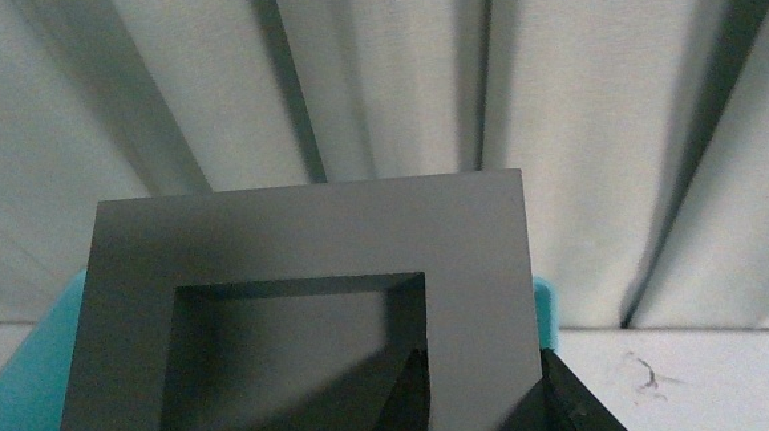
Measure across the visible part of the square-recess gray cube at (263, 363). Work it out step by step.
Physical size ≈ 8.5 cm
Opposite edges: (71, 364), (539, 362)
Size in the image = √((539 − 71)² + (364 − 362)²) = 468 px
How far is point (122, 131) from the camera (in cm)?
30.9
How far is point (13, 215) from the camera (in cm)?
34.6
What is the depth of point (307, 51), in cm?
23.6
